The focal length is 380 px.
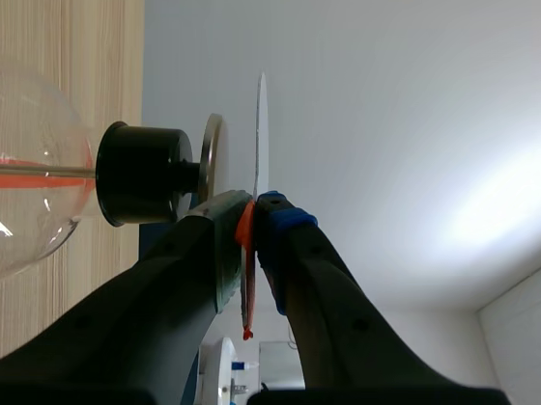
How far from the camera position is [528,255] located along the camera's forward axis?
6.578 feet

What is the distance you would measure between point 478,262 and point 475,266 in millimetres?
56

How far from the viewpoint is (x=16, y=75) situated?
0.852 ft

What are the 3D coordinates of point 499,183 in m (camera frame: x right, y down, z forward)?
(0.946, -0.077, 1.501)

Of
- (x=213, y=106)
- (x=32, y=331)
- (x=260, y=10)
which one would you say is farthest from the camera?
(x=213, y=106)

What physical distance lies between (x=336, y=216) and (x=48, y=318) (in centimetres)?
146.6

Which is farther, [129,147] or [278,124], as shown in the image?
[278,124]

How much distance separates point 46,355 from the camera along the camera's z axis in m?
0.06

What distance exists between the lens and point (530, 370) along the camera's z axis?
7.136 ft

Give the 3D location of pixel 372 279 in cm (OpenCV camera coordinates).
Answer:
(61.6, 46.4, 226.3)

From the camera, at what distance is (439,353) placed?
254.8 cm

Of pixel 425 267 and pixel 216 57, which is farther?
pixel 425 267

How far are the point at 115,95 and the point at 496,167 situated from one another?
1.45 metres

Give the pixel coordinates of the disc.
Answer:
(210, 158)

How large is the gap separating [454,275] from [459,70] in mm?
1514

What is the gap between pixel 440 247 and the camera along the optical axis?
6.346ft

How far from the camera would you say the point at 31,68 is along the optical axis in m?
0.27

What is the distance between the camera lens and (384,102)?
3.830 feet
